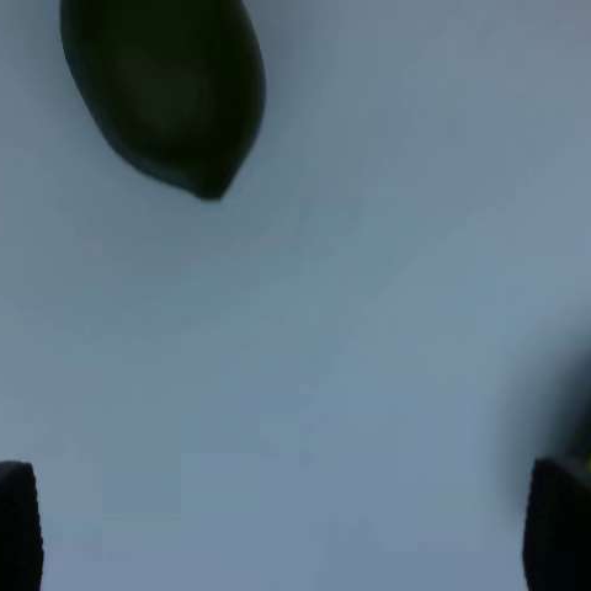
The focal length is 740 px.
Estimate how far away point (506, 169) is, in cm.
28.7
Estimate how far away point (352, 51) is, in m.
0.275
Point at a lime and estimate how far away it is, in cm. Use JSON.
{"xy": [161, 91], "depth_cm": 22.5}
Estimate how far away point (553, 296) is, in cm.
29.7
